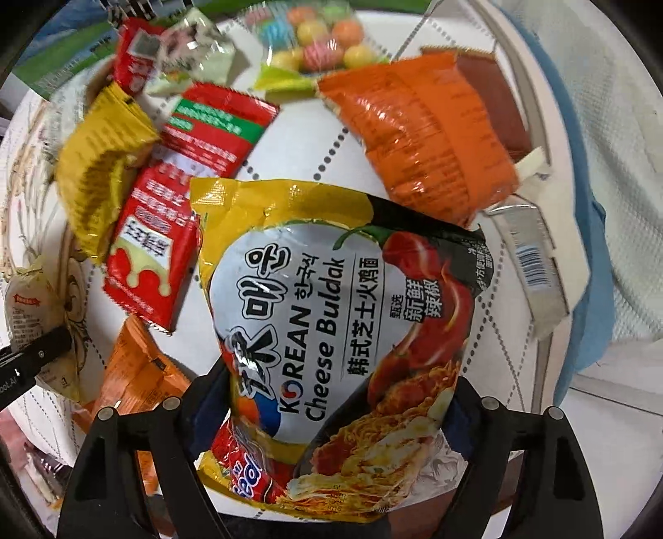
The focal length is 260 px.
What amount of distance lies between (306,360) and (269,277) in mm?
24

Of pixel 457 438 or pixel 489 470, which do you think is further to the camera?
pixel 457 438

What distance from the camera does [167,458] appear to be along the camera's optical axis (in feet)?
0.143

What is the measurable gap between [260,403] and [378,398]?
0.109 ft

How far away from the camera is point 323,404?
0.210 feet

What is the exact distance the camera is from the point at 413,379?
0.067 metres

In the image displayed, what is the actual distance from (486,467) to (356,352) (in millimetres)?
49

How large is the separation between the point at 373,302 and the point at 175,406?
0.071 metres

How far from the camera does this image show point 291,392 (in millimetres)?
65

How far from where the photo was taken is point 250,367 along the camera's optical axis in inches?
2.60

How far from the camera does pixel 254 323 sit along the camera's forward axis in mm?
67

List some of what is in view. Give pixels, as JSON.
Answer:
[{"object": "crumpled yellow foil packet", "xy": [99, 174]}]

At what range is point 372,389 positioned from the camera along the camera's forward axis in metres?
0.065

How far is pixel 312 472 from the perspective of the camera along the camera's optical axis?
63mm

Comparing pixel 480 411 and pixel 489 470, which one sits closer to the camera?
pixel 489 470

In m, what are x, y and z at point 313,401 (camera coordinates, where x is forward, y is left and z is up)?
(0.064, 0.005, -0.033)

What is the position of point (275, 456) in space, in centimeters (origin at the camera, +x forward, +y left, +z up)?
(6.4, 1.7, -5.5)
